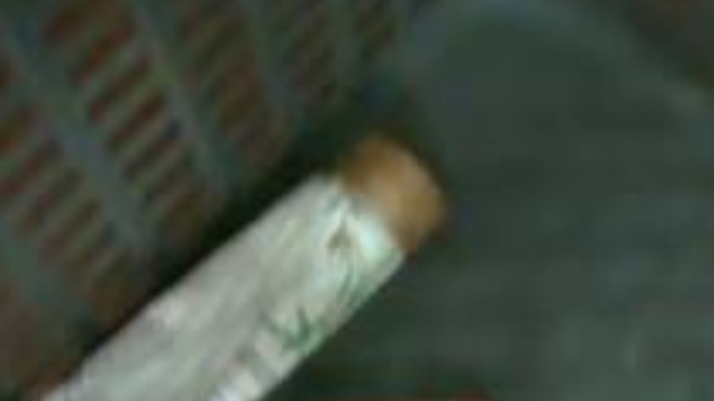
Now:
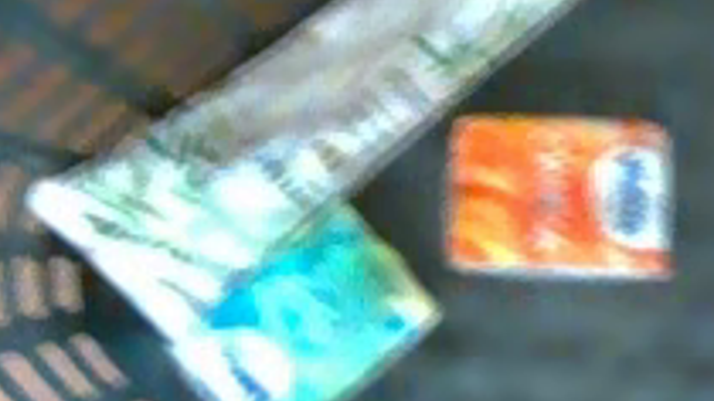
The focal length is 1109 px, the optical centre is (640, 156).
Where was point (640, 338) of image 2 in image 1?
out of view
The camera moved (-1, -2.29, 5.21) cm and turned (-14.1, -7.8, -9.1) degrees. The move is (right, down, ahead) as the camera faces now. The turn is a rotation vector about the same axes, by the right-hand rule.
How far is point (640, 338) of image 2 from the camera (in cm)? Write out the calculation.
Same point in image 1: out of view, so can't triangulate
Depth by eye ≈ 40.6 cm
